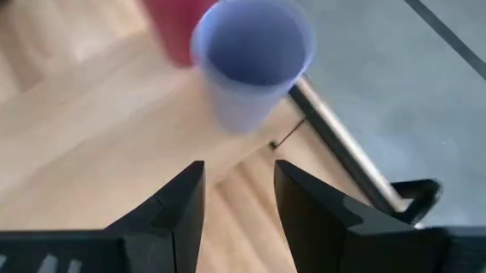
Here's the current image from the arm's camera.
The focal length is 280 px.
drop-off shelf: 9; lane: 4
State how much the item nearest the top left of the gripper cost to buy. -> Can't tell from the photo.
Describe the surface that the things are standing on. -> A light wooden tabletop.
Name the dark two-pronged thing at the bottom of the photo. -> A gripper's jaws.
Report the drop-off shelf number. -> The drop-off shelf number is 9.
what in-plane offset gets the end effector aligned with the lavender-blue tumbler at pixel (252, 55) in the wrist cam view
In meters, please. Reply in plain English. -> Move 0.02 m right and 0.03 m up.
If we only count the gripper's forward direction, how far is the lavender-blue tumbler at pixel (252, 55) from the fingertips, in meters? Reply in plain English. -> Still 0.14 m.
